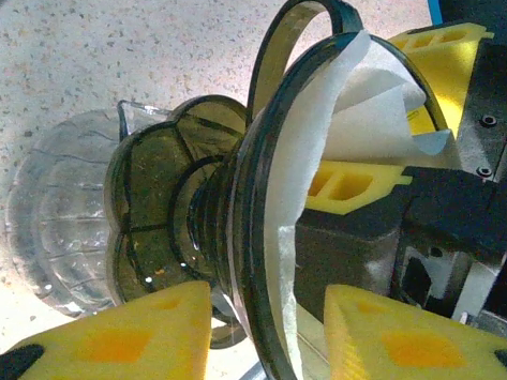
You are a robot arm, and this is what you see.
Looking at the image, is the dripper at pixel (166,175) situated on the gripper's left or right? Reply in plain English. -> Left!
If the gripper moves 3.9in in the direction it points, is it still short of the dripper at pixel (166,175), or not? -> No
